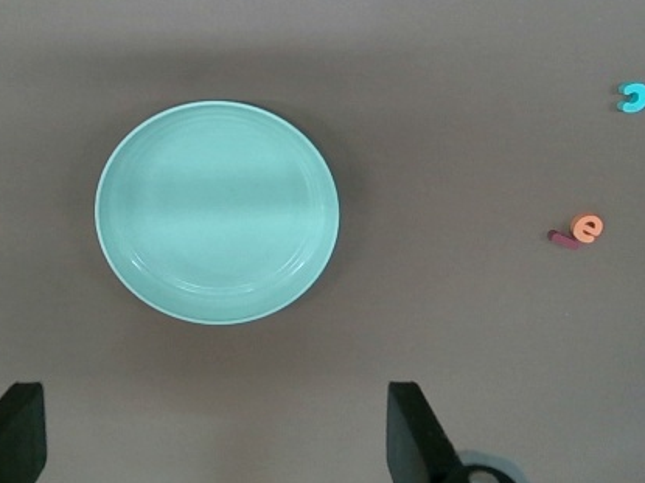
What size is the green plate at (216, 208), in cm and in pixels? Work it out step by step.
Physical span ≈ 19.7 cm
Edges: (95, 212), (338, 212)
Span in pixels = 338 − 95 = 243 px
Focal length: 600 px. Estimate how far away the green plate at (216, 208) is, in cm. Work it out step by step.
Depth = focal length × physical span ÷ span in pixels = 600 × 19.7 ÷ 243 = 48.6 cm
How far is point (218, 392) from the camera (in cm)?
57.6
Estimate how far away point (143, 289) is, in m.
0.512
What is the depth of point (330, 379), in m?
0.574
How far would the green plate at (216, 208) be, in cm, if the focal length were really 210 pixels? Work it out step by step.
Depth = focal length × physical span ÷ span in pixels = 210 × 19.7 ÷ 243 = 17.0 cm
